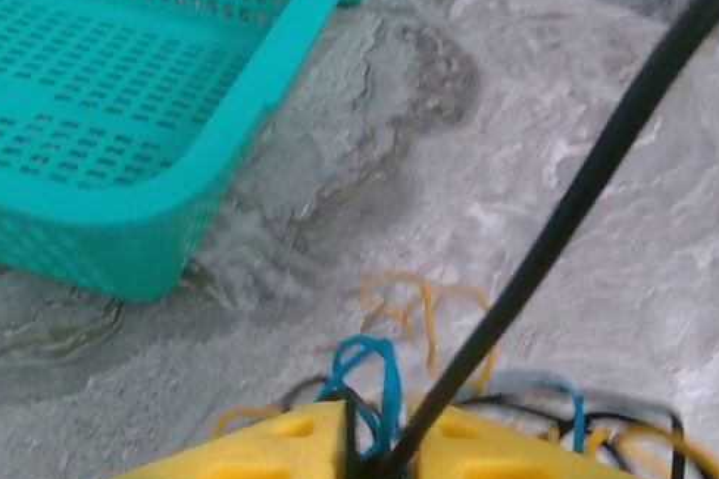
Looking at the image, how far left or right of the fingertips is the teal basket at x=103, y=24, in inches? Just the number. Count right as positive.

-6.8

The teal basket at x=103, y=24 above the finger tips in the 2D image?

yes

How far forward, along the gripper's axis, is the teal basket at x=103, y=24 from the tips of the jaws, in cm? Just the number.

30.9

